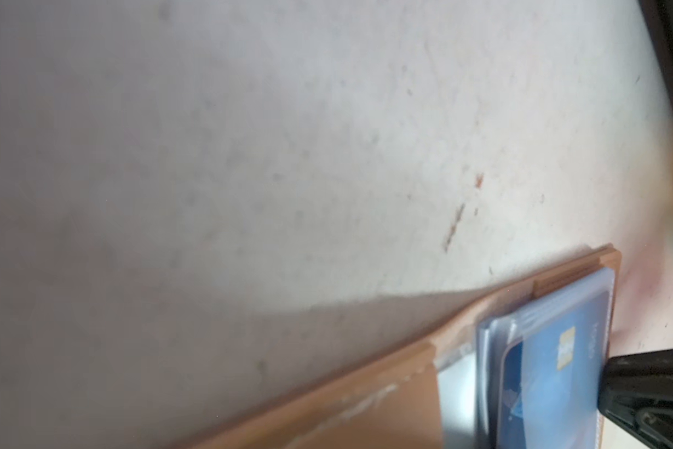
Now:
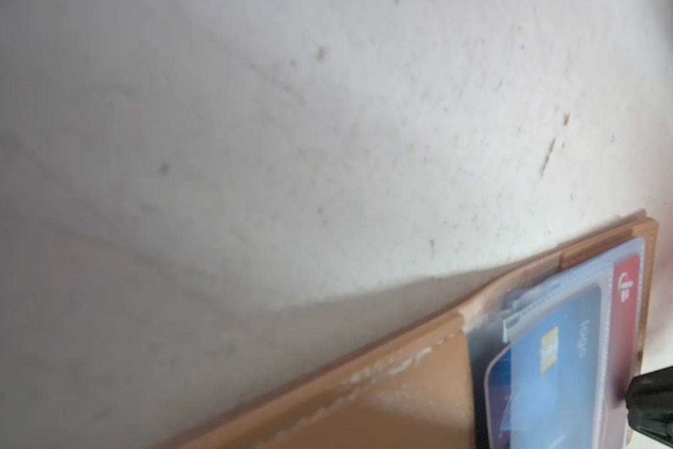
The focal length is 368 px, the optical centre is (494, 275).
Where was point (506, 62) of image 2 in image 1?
[384, 111]
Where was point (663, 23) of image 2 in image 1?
[599, 71]
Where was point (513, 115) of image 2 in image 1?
[398, 179]
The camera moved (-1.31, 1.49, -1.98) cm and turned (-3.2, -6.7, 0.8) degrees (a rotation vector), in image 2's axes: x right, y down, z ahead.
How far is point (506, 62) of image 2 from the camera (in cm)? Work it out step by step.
In image 1: (384, 111)
Lens distortion: small, but non-square pixels can throw off triangulation
Depth by eye ≈ 7.6 cm
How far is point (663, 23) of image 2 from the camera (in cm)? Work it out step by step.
In image 1: (599, 71)
Lens distortion: small, but non-square pixels can throw off triangulation
Depth by eye ≈ 11.7 cm
